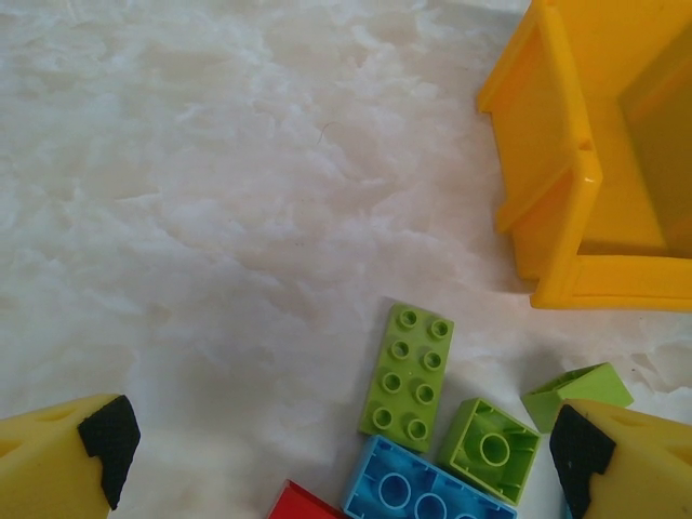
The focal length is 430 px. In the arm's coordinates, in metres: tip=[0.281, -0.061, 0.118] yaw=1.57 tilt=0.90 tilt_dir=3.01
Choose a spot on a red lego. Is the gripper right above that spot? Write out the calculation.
Red lego: pixel (296, 503)
Going straight down, the gripper lands at: (302, 439)
Error right in the image ≈ -0.004 m
Error up in the image ≈ -0.023 m
Image right, in the arm's axes = (cos(yaw), sin(yaw)) = (cos(1.57), sin(1.57)) = (0.001, 1.000)
Image up, in the arm's axes = (-sin(yaw), cos(yaw)) = (-1.000, 0.001)
Move = error right · image right + error up · image up = -0.004 · (0.001, 1.000) + (-0.023) · (-1.000, 0.001) = (0.023, -0.004) m
Goal = tip + move = (0.281, -0.061) + (0.023, -0.004) = (0.304, -0.065) m
Length of the move = √(0.023² + (-0.004)²) = 0.023 m
Lined up (within 0.02 m)? 0.023 ≥ 0.02, so no
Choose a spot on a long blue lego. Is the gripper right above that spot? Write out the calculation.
Long blue lego: pixel (395, 483)
Going straight down, the gripper lands at: (302, 439)
Error right in the image ≈ 0.037 m
Error up in the image ≈ -0.018 m
Image right, in the arm's axes = (cos(yaw), sin(yaw)) = (cos(1.57), sin(1.57)) = (0.001, 1.000)
Image up, in the arm's axes = (-sin(yaw), cos(yaw)) = (-1.000, 0.001)
Move = error right · image right + error up · image up = 0.037 · (0.001, 1.000) + (-0.018) · (-1.000, 0.001) = (0.018, 0.037) m
Goal = tip + move = (0.281, -0.061) + (0.018, 0.037) = (0.299, -0.024) m
Length of the move = √(0.018² + 0.037²) = 0.041 m
Lined up (within 0.02 m)? 0.041 ≥ 0.02, so no
